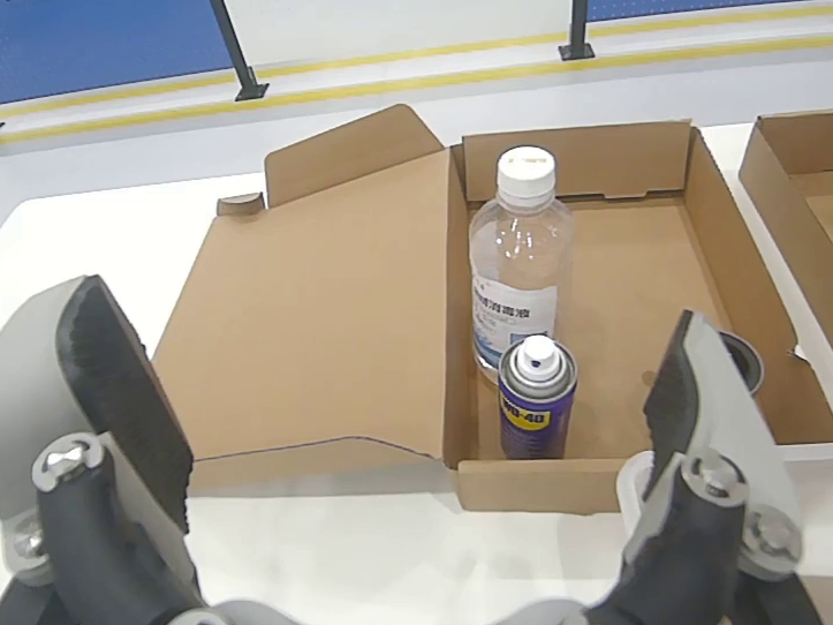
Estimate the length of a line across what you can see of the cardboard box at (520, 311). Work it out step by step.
Actual span ~ 48.8 cm
Endpoints: (181, 292), (792, 327)
Apparent span = sqrt((792 - 181)**2 + (327 - 292)**2) = 612 px
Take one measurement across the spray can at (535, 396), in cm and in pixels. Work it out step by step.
Actual span ~ 4.1 cm
Endpoints: (499, 396), (574, 396)
Apparent span = 574 - 499 = 75 px
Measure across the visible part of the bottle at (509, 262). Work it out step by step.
Actual span ~ 5.7 cm
Endpoints: (470, 262), (569, 262)
Apparent span = 569 - 470 = 99 px
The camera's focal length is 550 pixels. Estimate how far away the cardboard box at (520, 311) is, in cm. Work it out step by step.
Depth = focal length * actual span / apparent span = 550 * 48.8 / 612 = 43.9 cm
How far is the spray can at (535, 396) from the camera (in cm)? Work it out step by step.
Depth = focal length * actual span / apparent span = 550 * 4.1 / 75 = 30.1 cm
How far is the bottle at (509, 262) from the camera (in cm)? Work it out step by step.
Depth = focal length * actual span / apparent span = 550 * 5.7 / 99 = 31.7 cm
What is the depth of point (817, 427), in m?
0.304
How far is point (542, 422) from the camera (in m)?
0.312
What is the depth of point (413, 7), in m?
2.309
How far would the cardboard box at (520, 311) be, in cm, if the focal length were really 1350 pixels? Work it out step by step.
Depth = focal length * actual span / apparent span = 1350 * 48.8 / 612 = 107.6 cm
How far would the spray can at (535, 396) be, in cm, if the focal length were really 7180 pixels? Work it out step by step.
Depth = focal length * actual span / apparent span = 7180 * 4.1 / 75 = 392.5 cm
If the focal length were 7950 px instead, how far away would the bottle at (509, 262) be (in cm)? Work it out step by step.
Depth = focal length * actual span / apparent span = 7950 * 5.7 / 99 = 457.7 cm
